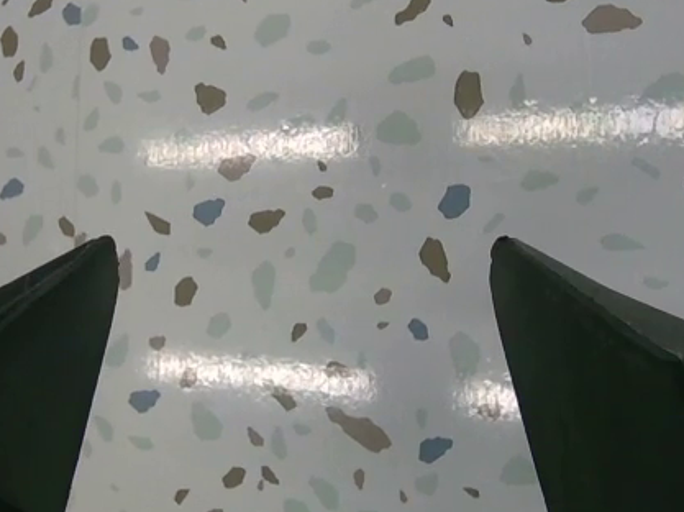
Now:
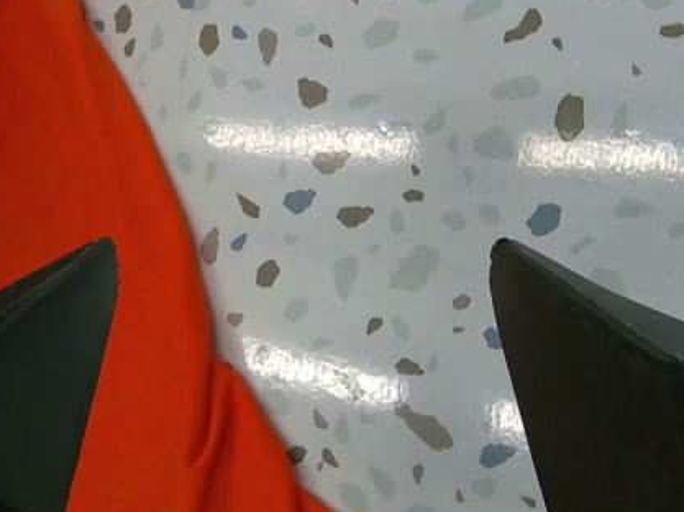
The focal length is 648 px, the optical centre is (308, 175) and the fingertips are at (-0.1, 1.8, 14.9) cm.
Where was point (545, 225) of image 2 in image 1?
[456, 207]
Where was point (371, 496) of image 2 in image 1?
[315, 509]
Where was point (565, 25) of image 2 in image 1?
[453, 1]
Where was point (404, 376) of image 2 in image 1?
[334, 380]
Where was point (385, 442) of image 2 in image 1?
[323, 451]
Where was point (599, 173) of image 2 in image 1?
[503, 147]
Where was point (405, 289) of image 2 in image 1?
[326, 290]
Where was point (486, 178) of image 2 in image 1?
[393, 165]
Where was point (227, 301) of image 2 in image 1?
[147, 325]
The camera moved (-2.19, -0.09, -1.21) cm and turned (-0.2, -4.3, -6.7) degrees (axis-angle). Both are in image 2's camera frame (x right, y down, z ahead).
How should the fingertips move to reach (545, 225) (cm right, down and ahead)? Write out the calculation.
Match in image 1: (456, 207)
Lens distortion: small
With the camera's turn undone = (456, 207) rotated by (0.2, 4.3, 6.7) degrees = (503, 226)
Disparity in x = 503 - 545 = -42 px
Pixels from centre = 503 - 308 = 195 px
Depth = (focal length × move right - pixels from centre × move ahead) / disparity = (648 × (-2.19) - 195 × (-1.21)) / (-42) = (-1419.12 - (-235.95)) / (-42) = -1183.17 / (-42) = 28.2 cm
Right of the camera = (x - centre x) × depth / focal length = (545 - 308) × 28.2 / 648 = 10.3 cm
Down from the camera = (y - centre y) × depth / focal length = (225 - 175) × 28.2 / 648 = 2.2 cm
Offset = (right, down, depth) - fingertips = (10.3, 2.2, 28.2) - (-0.1, 1.8, 14.9) = (10.4, 0.4, 13.3) cm
Between the fingers? no
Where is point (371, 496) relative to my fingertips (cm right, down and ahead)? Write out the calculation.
Match in image 1: (315, 509)
Lens distortion: small
With the camera's turn undone = (315, 509) rotated by (0.2, 4.3, 6.7) degrees = (325, 508)
Disparity in x = 325 - 371 = -46 px
Pixels from centre = 325 - 308 = 17 px
Depth = (focal length × move right - pixels from centre × move ahead) / disparity = (648 × (-2.19) - 17 × (-1.21)) / (-46) = (-1419.12 - (-20.57)) / (-46) = -1398.55 / (-46) = 30.4 cm
Right of the camera = (x - centre x) × depth / focal length = (371 - 308) × 30.4 / 648 = 3.0 cm
Down from the camera = (y - centre y) × depth / focal length = (496 - 175) × 30.4 / 648 = 15.1 cm
Offset = (right, down, depth) - fingertips = (3.0, 15.1, 30.4) - (-0.1, 1.8, 14.9) = (3.1, 13.3, 15.5) cm
Between the fingers? no
